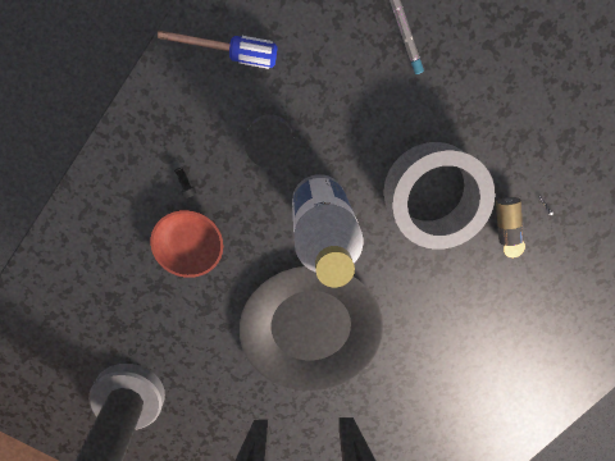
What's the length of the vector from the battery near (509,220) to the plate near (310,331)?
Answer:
approximately 26.5cm
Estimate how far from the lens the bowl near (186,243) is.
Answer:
approximately 55.7cm
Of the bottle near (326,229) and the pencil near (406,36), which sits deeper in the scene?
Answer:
the pencil
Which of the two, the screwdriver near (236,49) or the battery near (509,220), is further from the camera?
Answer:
the battery
